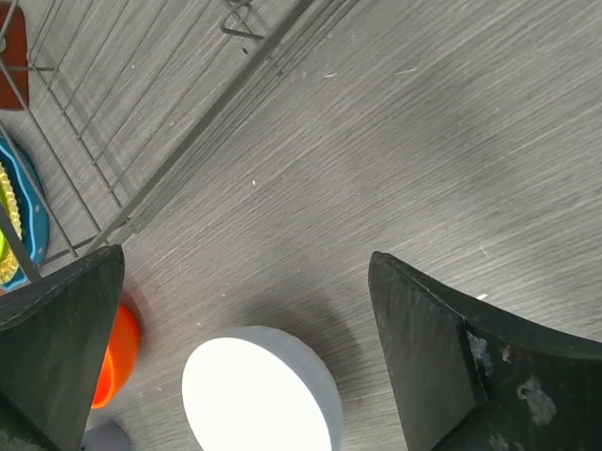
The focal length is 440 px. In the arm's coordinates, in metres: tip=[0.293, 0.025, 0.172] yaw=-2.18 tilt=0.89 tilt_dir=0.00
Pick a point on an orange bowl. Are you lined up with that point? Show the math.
Orange bowl: pixel (121, 349)
Going straight down, the gripper lands at: (391, 197)
Gap right in the image ≈ -0.221 m
Gap up in the image ≈ -0.157 m
Image right, in the arm's axes = (cos(yaw), sin(yaw)) = (cos(-2.18), sin(-2.18)) = (-0.572, -0.820)
Image up, in the arm's axes = (-sin(yaw), cos(yaw)) = (0.820, -0.572)
Move = gap right * image right + gap up * image up = -0.221 * (-0.572, -0.820) + (-0.157) * (0.820, -0.572) = (-0.002, 0.271) m
New position = tip + move = (0.293, 0.025) + (-0.002, 0.271) = (0.291, 0.296) m
Length of the move = sqrt((-0.002)^2 + 0.271^2) = 0.271 m
Lined up (within 0.02 m)? 0.271 >= 0.02, so no
